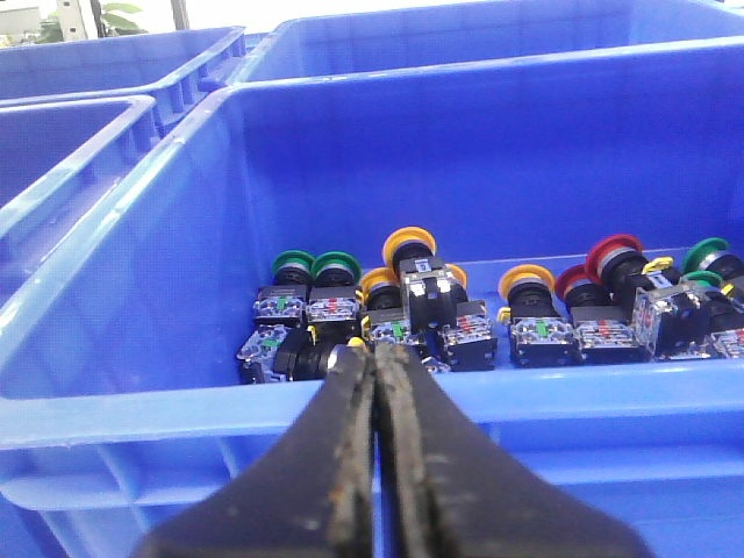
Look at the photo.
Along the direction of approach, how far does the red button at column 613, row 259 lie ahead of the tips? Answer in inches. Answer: 9.6 inches
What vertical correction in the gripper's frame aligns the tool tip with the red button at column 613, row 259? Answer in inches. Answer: down: 2.3 inches
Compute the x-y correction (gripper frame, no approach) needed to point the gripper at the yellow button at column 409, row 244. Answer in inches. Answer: right: 1.2 inches / down: 2.4 inches
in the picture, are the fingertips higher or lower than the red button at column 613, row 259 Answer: lower
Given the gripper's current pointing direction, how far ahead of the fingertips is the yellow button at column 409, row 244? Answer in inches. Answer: 11.1 inches
